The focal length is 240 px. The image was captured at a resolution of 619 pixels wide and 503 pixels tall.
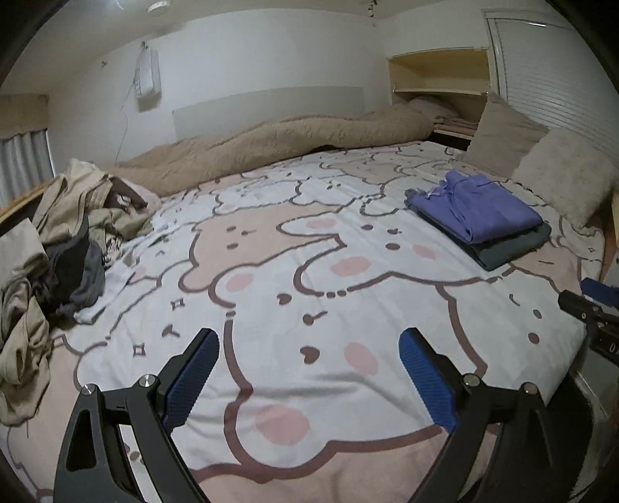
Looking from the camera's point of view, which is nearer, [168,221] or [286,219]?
[286,219]

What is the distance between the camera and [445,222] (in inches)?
14.38

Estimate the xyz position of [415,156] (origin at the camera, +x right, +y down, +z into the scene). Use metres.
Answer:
(0.486, -0.490, 0.910)

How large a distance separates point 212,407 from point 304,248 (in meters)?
0.294

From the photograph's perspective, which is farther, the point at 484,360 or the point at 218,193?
the point at 218,193

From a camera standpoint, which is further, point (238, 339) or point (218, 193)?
point (218, 193)

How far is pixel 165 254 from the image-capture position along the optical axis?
0.478 meters

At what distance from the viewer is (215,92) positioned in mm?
947

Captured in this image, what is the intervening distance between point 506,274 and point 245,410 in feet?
1.287

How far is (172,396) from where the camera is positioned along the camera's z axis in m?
0.061

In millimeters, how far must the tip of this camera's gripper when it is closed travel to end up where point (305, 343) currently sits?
129

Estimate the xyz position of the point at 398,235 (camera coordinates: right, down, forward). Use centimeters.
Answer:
(16.7, -5.5, 41.1)

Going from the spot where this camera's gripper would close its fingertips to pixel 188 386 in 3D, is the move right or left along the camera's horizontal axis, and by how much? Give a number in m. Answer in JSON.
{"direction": "left", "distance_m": 0.045}

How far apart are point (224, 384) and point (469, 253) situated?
40.3cm

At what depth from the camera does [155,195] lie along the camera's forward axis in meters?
0.780

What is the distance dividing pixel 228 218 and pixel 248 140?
0.557 metres

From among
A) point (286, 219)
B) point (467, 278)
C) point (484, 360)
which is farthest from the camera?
point (286, 219)

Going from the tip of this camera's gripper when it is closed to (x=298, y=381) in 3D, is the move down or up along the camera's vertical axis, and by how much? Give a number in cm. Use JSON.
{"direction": "down", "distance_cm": 7.7}

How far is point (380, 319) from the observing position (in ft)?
0.862

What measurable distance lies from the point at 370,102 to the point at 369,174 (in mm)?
947

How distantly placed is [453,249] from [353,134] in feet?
2.983

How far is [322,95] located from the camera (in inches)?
45.18

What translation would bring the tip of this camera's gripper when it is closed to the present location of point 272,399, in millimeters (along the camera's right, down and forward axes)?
(-32, 90, 64)

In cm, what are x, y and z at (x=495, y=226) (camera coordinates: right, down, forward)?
(31.0, -6.3, 29.8)

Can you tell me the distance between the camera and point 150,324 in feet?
0.965

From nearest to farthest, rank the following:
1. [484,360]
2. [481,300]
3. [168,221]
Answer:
[484,360] < [481,300] < [168,221]

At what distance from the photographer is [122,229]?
0.482 m
